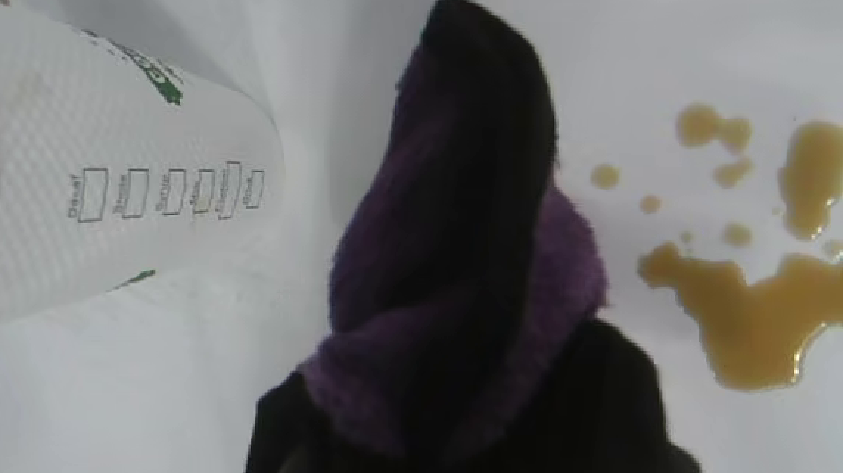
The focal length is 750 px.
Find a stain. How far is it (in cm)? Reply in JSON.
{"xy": [759, 329], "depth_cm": 18.3}
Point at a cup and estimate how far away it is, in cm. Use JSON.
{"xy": [74, 168], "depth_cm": 15.5}
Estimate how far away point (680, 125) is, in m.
0.187
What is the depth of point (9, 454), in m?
0.310
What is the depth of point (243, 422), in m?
0.256
